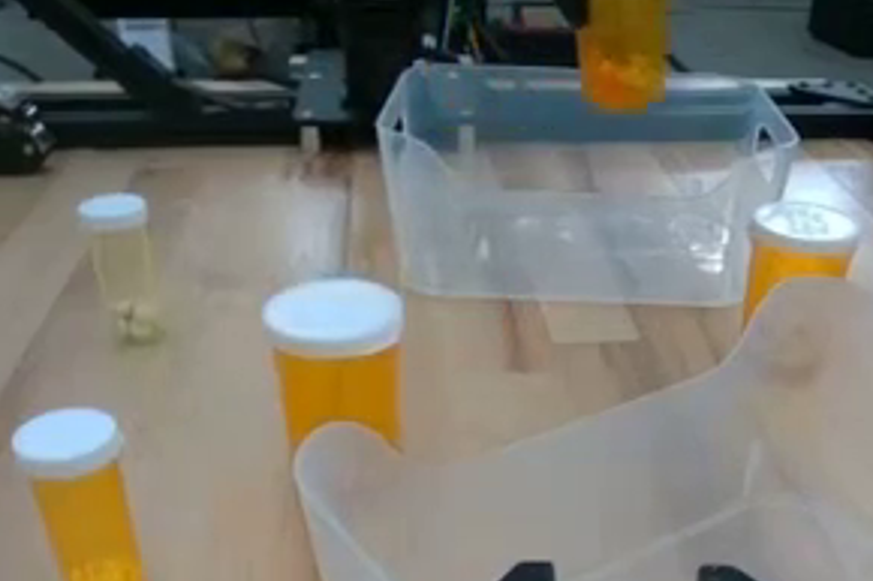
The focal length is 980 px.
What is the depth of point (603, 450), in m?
0.315
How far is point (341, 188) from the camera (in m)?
0.627
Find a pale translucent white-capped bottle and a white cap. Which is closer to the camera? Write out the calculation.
Pale translucent white-capped bottle: at (112, 215), depth ≈ 41.4 cm
White cap: at (332, 320), depth ≈ 31.8 cm
Comparison: 31.8 < 41.4
Closer to the camera: white cap
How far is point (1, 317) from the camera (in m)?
0.456
